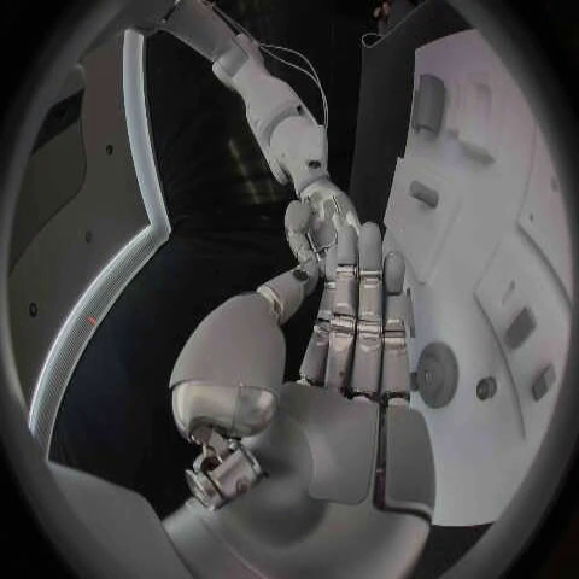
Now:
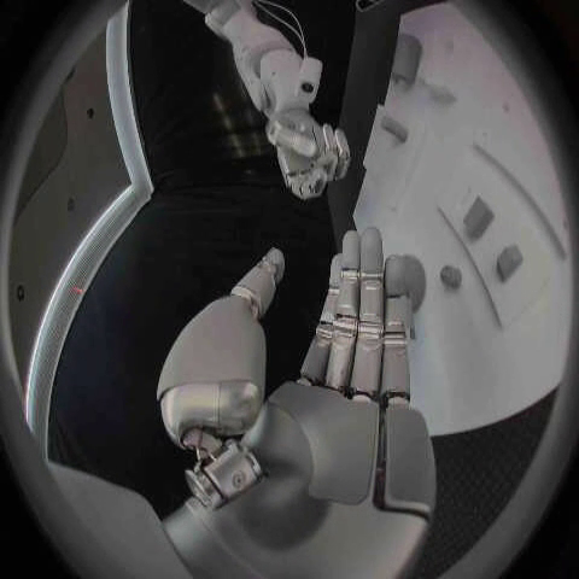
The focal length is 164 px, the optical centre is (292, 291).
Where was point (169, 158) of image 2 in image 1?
[187, 201]
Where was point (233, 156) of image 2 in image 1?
[249, 202]
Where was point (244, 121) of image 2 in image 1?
[258, 168]
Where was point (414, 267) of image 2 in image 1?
[445, 355]
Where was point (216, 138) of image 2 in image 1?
[232, 184]
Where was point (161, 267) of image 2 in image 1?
[176, 310]
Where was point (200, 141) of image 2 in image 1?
[217, 187]
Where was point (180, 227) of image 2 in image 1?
[196, 271]
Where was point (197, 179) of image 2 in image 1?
[214, 223]
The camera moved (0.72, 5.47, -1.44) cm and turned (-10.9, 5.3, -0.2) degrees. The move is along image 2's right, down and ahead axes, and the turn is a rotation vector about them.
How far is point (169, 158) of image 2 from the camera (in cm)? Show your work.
In image 1: (187, 201)
Lens distortion: too large to triangulate
Estimated depth ≈ 113.3 cm
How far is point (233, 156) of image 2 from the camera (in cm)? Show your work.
In image 1: (249, 202)
Lens distortion: too large to triangulate
Estimated depth ≈ 113.6 cm
